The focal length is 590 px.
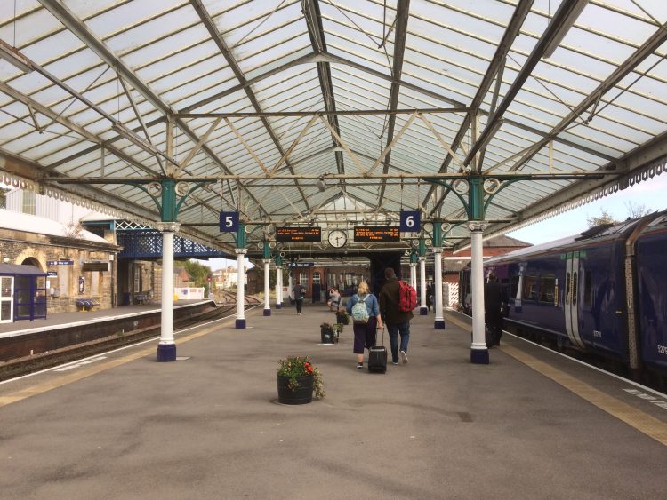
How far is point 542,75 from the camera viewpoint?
10.3 m

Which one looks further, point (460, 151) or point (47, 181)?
point (460, 151)

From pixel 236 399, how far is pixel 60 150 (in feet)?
25.8

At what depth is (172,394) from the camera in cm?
850

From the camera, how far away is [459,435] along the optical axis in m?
6.14

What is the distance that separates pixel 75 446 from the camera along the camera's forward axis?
584 centimetres

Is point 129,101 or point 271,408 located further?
point 129,101

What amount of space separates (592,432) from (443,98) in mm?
8661

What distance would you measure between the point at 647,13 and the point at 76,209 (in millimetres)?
42404

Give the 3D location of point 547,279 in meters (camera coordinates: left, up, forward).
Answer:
(-5.41, -0.74, 14.80)

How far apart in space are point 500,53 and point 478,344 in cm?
548

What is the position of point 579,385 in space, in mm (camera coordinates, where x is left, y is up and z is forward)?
(-3749, -2074, 8922)

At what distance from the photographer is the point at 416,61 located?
11.7 metres

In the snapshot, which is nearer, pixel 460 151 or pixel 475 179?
pixel 475 179

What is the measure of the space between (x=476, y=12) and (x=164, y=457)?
764 centimetres

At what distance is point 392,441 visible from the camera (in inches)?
232

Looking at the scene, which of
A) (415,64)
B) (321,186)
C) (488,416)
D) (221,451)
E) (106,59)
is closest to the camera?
(221,451)

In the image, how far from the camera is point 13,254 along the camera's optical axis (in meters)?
26.8

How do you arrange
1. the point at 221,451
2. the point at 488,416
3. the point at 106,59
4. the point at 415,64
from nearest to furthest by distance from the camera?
the point at 221,451 → the point at 488,416 → the point at 106,59 → the point at 415,64

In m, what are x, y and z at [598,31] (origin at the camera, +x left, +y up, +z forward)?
(-3.75, 3.10, 8.30)

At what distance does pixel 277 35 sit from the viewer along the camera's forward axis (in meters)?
11.4

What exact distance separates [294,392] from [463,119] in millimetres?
8801

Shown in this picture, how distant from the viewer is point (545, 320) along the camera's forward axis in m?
14.9
